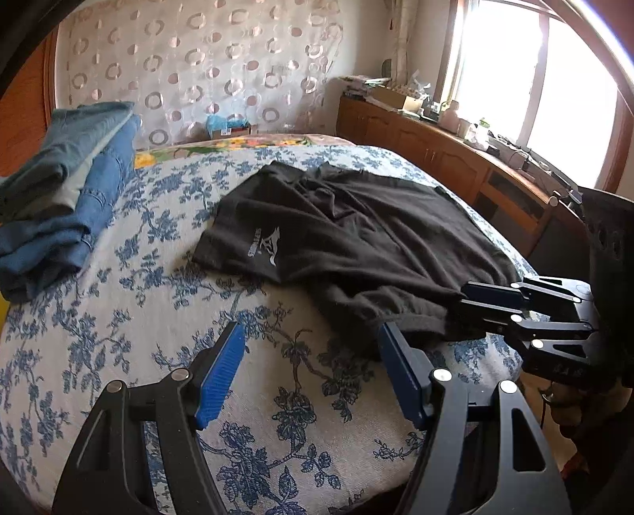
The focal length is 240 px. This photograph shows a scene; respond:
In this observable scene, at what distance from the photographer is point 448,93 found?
1.336 m

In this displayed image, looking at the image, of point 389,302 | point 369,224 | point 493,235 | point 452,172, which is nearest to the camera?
point 389,302

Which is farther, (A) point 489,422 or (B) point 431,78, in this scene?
(B) point 431,78

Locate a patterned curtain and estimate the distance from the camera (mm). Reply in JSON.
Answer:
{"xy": [197, 71], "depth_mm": 1226}

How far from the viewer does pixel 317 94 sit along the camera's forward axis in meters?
1.733

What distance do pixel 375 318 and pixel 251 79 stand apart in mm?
2060

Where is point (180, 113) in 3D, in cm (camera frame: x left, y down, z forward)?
(100.2, -118.4, 140.3)

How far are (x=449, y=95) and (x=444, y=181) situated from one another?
869 mm

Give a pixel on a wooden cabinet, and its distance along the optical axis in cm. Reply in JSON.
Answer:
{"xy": [455, 158], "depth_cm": 114.9}

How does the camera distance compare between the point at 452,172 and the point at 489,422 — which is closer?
the point at 489,422

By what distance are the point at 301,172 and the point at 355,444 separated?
1.014 feet

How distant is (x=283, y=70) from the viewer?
4.866 ft

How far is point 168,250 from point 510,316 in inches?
10.93

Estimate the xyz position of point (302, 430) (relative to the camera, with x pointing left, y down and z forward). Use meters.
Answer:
(0.005, 0.090, 0.116)

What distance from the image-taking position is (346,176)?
0.313 metres

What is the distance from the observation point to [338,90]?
1.769 m

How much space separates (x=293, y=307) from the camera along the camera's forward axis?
176 millimetres

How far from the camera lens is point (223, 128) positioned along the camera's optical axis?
5.062ft

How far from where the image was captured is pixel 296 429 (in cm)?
11.5
